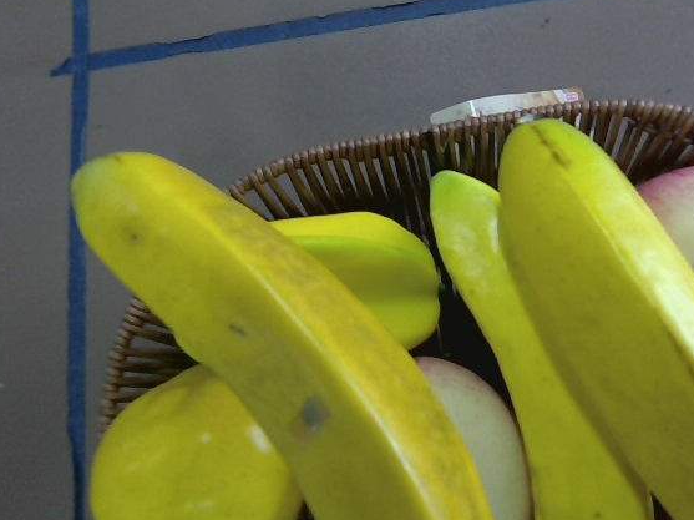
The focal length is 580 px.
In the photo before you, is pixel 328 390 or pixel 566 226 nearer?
pixel 328 390

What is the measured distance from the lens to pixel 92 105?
0.31 m

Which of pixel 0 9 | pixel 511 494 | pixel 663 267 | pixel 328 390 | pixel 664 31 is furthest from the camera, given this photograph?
pixel 0 9

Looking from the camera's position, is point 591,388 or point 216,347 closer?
point 216,347

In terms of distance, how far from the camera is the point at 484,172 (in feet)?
0.78

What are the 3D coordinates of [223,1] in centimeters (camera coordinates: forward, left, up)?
(30.6, 6.5, 13.6)

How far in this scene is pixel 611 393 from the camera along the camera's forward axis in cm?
15.6

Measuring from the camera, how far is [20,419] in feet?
0.95

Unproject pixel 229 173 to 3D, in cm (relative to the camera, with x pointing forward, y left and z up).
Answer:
(29.0, 5.8, 4.3)

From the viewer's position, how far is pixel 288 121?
28.9cm

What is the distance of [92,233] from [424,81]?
0.18m

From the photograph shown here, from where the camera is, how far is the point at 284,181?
26.4cm

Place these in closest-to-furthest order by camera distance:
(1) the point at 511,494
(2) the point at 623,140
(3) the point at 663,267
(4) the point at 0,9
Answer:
(3) the point at 663,267
(1) the point at 511,494
(2) the point at 623,140
(4) the point at 0,9

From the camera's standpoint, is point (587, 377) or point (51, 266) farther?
point (51, 266)

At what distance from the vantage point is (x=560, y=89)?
26.7 centimetres

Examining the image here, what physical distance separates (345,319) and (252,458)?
3.43 inches

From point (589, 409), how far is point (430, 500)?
0.08 m

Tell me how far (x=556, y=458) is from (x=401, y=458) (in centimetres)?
8.4

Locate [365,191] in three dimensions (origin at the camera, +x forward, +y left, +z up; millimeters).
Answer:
(244, -8, 29)

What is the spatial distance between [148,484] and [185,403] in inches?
1.09

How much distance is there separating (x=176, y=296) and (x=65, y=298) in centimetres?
19.1

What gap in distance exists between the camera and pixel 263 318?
0.12 m

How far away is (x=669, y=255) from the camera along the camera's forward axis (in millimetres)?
154
